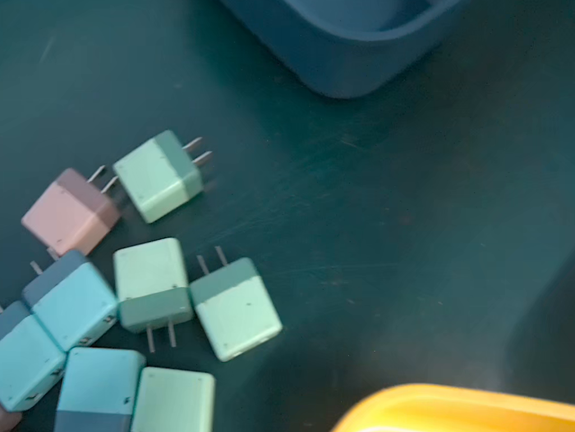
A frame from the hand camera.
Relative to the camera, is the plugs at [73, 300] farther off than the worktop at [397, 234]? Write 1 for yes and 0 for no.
0
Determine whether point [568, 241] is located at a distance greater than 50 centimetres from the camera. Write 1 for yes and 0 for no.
0
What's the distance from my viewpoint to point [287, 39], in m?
0.267 metres
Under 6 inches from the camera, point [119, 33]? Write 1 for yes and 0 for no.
0
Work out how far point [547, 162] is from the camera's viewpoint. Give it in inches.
11.3 inches
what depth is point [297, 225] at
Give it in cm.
25.1 centimetres
